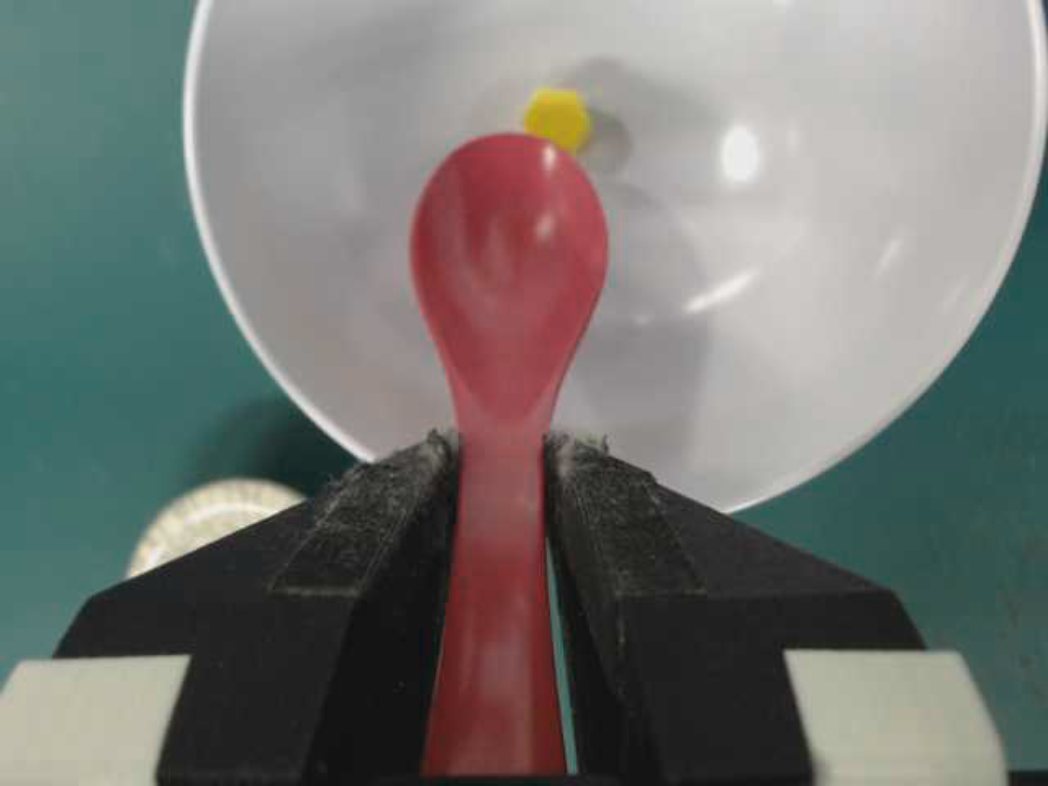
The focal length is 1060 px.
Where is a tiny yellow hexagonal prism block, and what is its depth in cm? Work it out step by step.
Position in the image: (557, 118)
Endpoints: (531, 102), (591, 132)
Apparent span = √((591 - 531)² + (132 - 102)²) = 67 px
Physical span ≈ 1.4 cm
Distance from the camera = focal length × physical span / apparent span = 1060 × 1.4 / 67 = 22.1 cm
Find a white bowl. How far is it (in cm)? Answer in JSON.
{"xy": [852, 248], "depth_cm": 20.6}
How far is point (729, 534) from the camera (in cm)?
10.4
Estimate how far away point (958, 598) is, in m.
0.241
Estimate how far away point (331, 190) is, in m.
0.214
